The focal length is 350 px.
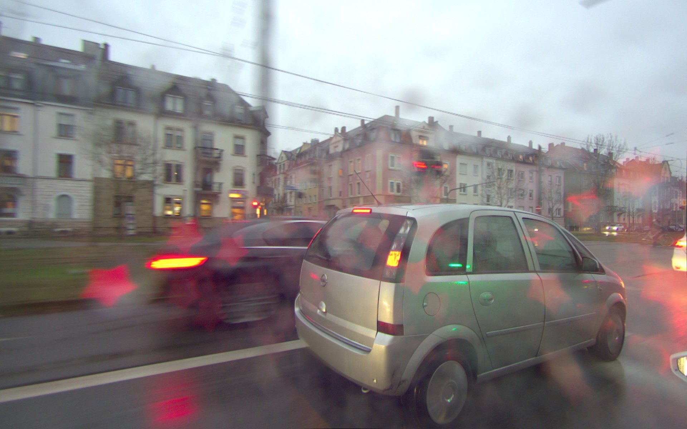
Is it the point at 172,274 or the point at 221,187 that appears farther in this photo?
the point at 221,187

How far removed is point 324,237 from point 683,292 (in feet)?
34.8

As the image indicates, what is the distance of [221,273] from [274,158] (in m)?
16.0

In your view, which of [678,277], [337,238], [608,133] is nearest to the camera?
[337,238]

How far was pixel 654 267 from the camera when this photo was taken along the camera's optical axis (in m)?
9.04

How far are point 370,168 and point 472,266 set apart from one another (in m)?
47.8

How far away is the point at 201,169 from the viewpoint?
37.6 metres

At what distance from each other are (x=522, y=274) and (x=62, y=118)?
1581 inches

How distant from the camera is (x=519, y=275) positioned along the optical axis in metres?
2.99

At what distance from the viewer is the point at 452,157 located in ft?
184

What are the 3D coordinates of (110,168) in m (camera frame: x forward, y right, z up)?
(27.46, -18.36, 3.63)

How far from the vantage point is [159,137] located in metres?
35.5

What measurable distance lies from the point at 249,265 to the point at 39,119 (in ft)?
123

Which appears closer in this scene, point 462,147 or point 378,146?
point 378,146

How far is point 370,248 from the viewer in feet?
7.32

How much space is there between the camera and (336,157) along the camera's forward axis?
187ft

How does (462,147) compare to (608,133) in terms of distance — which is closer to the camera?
(608,133)

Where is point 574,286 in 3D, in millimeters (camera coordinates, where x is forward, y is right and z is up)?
(3408, 2207, -645)

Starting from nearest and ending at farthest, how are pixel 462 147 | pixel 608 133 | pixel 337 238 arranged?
pixel 337 238
pixel 608 133
pixel 462 147

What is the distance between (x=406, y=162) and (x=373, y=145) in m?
5.63

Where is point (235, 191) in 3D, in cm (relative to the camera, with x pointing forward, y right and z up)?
(3900, -1224, 273)

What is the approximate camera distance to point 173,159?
3605 cm

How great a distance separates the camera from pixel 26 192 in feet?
99.5
